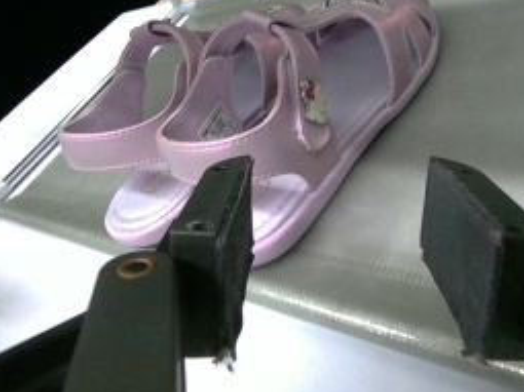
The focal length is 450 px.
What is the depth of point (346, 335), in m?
0.147
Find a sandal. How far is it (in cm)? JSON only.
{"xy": [360, 44], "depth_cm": 25.0}
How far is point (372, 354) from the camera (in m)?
0.139
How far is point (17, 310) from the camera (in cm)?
23.9
